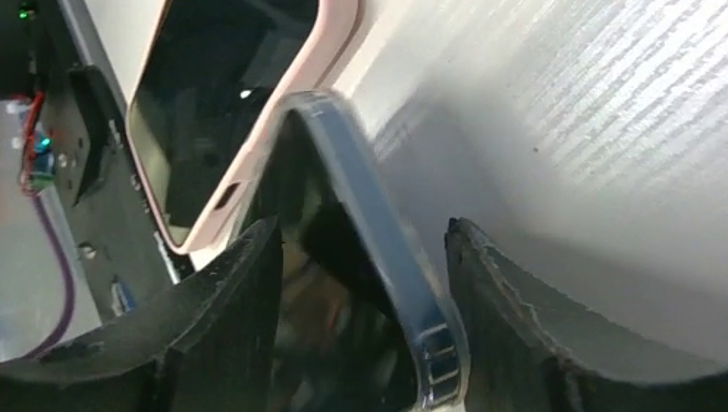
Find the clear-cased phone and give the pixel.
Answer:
(347, 318)

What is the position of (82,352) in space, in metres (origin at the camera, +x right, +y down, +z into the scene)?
(-0.032, 0.017, 0.073)

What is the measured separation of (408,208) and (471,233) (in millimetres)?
37

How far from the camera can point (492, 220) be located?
5.67 inches

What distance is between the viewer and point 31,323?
1.832ft

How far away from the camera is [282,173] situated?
156mm

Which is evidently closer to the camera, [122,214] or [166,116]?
[166,116]

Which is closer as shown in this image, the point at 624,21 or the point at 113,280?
the point at 624,21

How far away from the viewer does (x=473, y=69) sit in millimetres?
140

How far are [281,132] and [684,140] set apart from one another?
8.8 cm

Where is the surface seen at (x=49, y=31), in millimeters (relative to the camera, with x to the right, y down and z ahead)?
(-176, -98, 350)

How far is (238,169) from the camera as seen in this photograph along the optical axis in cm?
20.9

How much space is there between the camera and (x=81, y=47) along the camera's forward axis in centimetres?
33.9

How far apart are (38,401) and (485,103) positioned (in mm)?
112

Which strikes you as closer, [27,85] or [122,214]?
[122,214]

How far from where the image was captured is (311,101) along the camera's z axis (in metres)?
0.143

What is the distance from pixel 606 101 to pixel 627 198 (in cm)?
1.9

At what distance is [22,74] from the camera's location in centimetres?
35.8
